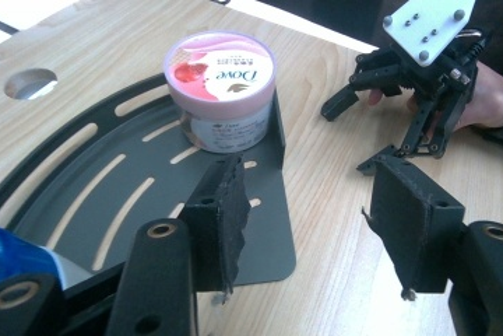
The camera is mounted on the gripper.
Determine whether the round Dove tub at (218,77) is down or up from the dark grey slotted fan-shaped tray at (91,189) in the image.
A: down
B: up
B

Which way, right or left, should the dark grey slotted fan-shaped tray at (91,189) be shifted to be centred horizontally in the image?
A: right
B: left
A

Is the round Dove tub at (218,77) narrow enough to fit between fingers that open to 5in?
A: Yes
B: No
A

Taking the dark grey slotted fan-shaped tray at (91,189) as the reference point, is the round Dove tub at (218,77) to the right or to the left in the picture?
A: left
B: right
B

